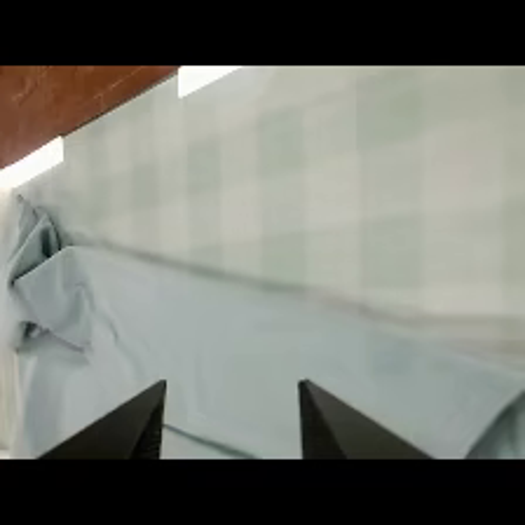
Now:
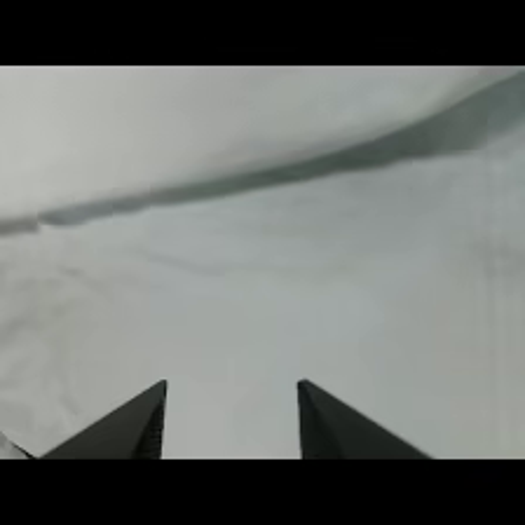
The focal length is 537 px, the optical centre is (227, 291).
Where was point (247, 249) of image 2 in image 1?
out of view
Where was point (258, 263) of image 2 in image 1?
out of view
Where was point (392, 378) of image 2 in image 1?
out of view
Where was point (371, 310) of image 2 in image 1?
out of view
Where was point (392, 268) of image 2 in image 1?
out of view
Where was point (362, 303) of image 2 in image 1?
out of view
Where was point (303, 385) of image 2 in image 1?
on the gripper
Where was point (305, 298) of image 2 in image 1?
out of view
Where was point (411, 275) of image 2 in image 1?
out of view
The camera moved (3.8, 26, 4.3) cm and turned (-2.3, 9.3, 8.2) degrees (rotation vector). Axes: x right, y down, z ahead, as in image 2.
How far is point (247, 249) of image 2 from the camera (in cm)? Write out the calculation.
In image 1: out of view, so can't triangulate
Estimated depth ≈ 30.2 cm
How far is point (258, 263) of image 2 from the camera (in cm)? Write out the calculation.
In image 1: out of view, so can't triangulate
Estimated depth ≈ 29.9 cm
